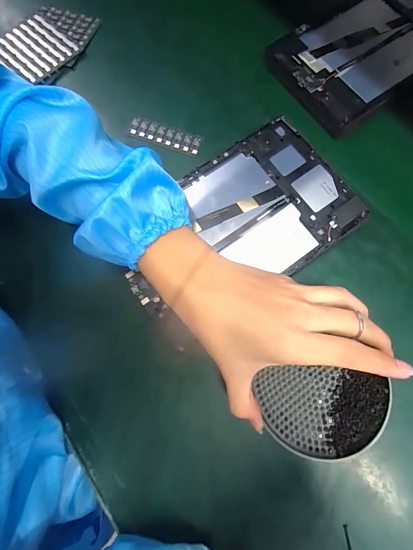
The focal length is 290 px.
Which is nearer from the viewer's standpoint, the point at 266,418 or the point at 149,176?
the point at 149,176

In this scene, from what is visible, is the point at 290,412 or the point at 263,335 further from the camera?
the point at 290,412

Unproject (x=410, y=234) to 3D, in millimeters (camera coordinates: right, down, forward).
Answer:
(232, -48, 297)

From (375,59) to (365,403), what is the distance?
0.385 m

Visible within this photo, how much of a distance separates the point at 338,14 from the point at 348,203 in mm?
276

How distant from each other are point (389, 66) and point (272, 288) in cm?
32.7

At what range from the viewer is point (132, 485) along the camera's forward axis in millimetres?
299

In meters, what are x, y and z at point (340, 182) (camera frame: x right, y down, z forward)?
(0.145, -0.102, 0.281)

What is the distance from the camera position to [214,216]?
0.293 meters

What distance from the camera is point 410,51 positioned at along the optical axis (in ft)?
0.962

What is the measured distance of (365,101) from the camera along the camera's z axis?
296 mm

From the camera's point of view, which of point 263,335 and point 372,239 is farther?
point 372,239

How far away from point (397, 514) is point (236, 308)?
0.226 metres

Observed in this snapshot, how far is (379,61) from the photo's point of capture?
0.977 ft

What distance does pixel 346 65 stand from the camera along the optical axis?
0.994ft

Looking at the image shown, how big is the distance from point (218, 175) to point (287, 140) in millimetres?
89

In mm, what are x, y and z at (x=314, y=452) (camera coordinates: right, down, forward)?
(88, 138, 245)

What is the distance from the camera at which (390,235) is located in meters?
0.297

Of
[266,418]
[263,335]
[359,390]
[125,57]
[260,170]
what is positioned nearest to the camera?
[263,335]

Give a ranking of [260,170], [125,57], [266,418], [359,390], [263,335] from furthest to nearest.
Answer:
[125,57] → [260,170] → [266,418] → [359,390] → [263,335]

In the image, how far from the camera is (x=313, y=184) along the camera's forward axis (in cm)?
28.4

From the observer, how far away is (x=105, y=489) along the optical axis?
11.73 inches

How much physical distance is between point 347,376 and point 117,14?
773mm
